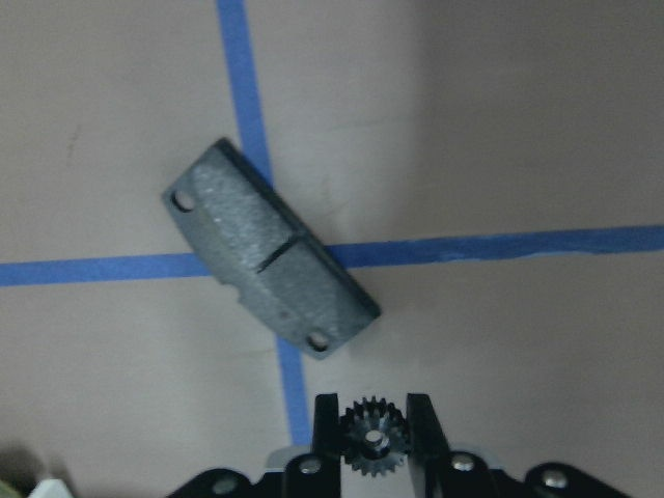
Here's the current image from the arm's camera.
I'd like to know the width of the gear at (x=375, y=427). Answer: 0.7 inches
